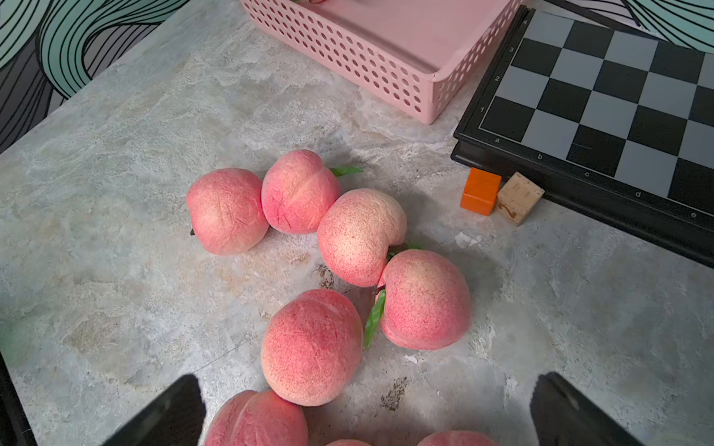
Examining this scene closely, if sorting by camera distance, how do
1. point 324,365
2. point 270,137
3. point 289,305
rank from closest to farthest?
point 324,365 → point 289,305 → point 270,137

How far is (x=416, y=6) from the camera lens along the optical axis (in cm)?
41.9

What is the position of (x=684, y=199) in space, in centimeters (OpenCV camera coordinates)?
(26.5, -1.8, 26.6)

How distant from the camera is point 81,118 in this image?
0.47m

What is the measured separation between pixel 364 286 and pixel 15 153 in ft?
1.71

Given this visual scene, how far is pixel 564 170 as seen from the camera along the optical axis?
0.951 feet

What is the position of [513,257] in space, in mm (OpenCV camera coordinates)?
(144, 29, 310)

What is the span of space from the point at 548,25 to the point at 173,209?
0.46 meters

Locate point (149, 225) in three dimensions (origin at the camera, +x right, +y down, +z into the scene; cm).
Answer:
(-23.7, 0.2, 38.9)

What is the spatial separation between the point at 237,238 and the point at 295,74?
23.0 centimetres

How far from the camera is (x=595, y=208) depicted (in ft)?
1.00

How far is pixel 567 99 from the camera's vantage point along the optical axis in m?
0.31

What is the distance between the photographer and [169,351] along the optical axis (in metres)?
0.34

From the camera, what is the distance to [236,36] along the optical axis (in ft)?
1.56

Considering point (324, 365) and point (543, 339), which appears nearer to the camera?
point (324, 365)

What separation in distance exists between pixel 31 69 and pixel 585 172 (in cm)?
71.9

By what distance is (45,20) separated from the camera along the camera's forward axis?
0.46 meters

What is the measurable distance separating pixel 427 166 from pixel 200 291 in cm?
26.5

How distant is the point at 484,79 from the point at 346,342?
0.886 ft

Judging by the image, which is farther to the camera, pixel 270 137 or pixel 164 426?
pixel 270 137

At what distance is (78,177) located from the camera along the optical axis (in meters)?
0.43

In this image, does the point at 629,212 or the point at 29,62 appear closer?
the point at 629,212

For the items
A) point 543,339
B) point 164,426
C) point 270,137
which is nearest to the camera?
point 164,426
